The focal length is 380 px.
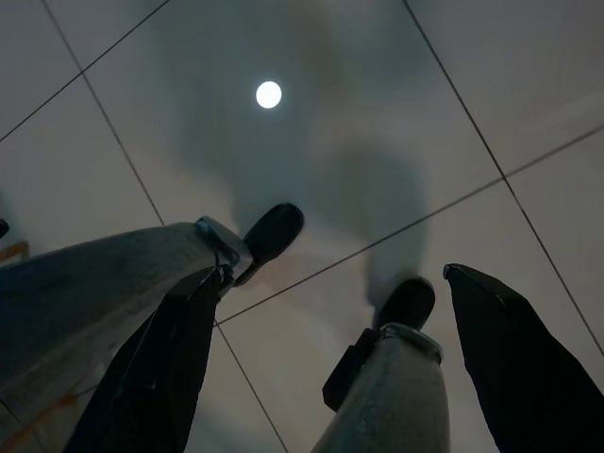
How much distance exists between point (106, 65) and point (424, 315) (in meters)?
0.72

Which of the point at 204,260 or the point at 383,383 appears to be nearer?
the point at 383,383

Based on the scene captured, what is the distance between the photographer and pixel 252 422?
28.66 inches

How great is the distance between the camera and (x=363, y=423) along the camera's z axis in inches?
7.29

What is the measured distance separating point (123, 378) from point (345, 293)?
603 millimetres

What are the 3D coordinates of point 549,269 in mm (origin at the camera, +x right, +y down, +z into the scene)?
(375, 74, 571)

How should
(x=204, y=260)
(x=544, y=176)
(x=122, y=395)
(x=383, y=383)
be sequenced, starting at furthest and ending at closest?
1. (x=544, y=176)
2. (x=204, y=260)
3. (x=383, y=383)
4. (x=122, y=395)

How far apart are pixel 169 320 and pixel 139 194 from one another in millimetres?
710

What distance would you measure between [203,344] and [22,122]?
0.89m

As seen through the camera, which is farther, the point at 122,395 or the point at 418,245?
the point at 418,245

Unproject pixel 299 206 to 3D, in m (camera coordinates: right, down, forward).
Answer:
(-0.003, -0.025, 0.658)

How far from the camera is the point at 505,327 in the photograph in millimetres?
82

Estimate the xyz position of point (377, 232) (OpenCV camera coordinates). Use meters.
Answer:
(0.127, 0.020, 0.631)

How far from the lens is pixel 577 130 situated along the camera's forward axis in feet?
1.82

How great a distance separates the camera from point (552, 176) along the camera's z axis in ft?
1.84

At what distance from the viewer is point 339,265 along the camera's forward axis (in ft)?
2.14

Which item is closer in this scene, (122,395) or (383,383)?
(122,395)

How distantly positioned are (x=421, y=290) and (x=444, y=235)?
0.09 m

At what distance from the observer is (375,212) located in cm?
62.9

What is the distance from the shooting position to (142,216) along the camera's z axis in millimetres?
732

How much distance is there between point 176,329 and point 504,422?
0.239 feet

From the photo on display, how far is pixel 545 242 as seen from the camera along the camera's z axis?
1.868 ft

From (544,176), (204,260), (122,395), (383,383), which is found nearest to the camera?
(122,395)
